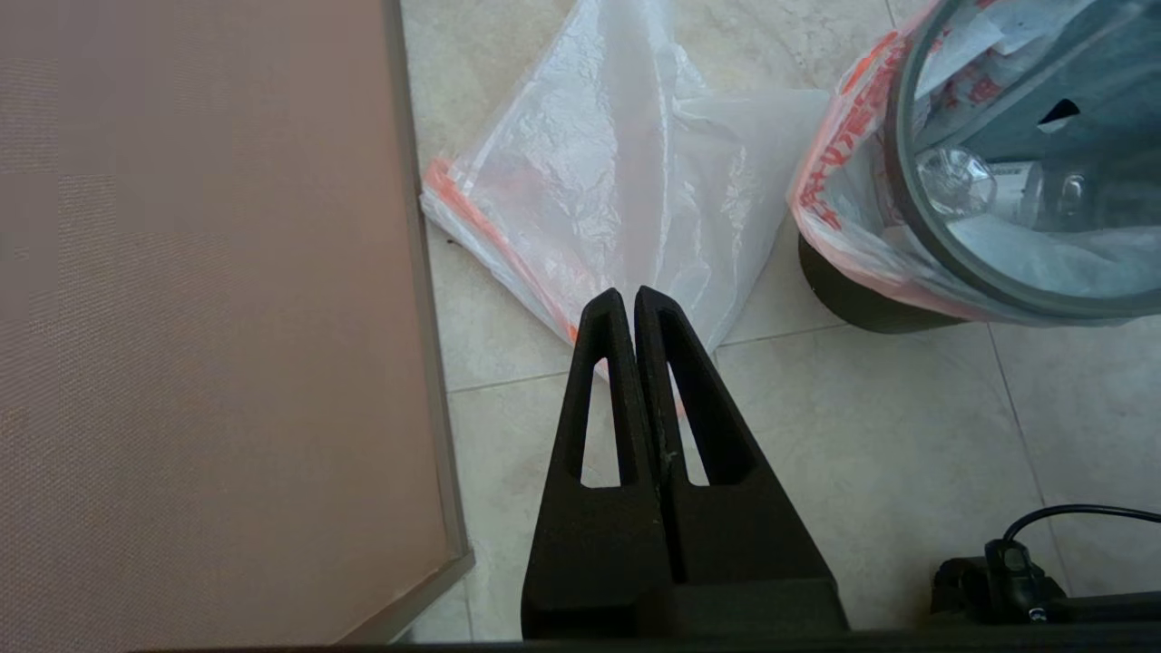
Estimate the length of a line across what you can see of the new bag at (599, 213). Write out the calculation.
True size ≈ 36.0 cm
Edge pixels: (539, 319), (689, 58)
Size in the image = √((689 - 539)² + (319 - 58)²) = 301 px
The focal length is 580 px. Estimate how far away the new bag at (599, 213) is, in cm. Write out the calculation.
Depth = focal length · true size / size in the image = 580 · 36.0 / 301 = 69.4 cm
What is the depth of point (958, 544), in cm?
60.7
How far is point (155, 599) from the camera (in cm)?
25.6
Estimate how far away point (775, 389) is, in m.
0.643
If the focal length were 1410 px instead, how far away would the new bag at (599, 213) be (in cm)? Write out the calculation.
Depth = focal length · true size / size in the image = 1410 · 36.0 / 301 = 168.6 cm
